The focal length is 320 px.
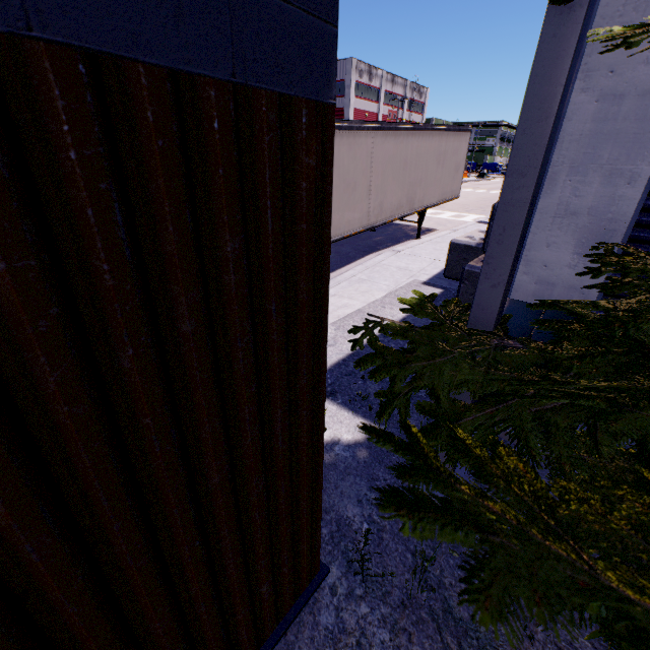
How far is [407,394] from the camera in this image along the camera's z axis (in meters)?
2.02

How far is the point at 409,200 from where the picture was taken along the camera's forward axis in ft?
37.6

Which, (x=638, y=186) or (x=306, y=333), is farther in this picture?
(x=638, y=186)

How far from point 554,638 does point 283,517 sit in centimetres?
206

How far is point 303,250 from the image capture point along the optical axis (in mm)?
1235

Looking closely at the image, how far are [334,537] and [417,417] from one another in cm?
170

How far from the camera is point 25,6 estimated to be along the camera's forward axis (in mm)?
538

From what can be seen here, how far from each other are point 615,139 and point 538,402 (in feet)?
11.2

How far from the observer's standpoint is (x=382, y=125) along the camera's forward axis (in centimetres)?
898

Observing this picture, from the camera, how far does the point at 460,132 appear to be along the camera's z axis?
42.5ft

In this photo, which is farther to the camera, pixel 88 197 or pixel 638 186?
pixel 638 186

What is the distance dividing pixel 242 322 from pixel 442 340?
63.5 inches

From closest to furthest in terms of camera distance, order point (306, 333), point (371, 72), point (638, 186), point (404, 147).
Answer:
point (306, 333) < point (638, 186) < point (404, 147) < point (371, 72)

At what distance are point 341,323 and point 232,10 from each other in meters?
5.40

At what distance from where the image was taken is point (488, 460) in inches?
30.1

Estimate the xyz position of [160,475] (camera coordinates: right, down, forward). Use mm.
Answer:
(-528, 486, 1047)

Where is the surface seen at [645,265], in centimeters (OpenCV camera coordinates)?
(310, -57, 314)

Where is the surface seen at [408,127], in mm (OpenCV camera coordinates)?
(2564, -6045, 9945)

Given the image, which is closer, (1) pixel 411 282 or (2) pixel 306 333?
(2) pixel 306 333

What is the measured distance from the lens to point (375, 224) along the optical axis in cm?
1016

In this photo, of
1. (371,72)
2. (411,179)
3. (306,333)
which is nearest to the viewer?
(306,333)

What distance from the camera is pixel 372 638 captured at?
7.17ft

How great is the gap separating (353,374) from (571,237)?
3183 mm
